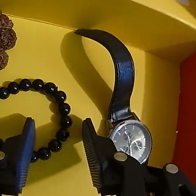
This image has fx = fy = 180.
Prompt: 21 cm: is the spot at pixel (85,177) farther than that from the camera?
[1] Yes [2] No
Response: [2] No

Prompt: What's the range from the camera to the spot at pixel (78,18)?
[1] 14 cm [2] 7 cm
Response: [1] 14 cm

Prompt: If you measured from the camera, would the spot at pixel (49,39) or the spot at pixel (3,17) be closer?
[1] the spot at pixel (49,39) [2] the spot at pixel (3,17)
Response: [2] the spot at pixel (3,17)

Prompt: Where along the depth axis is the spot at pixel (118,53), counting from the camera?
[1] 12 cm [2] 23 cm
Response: [1] 12 cm

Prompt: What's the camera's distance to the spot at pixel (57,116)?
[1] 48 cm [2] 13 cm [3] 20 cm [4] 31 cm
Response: [2] 13 cm

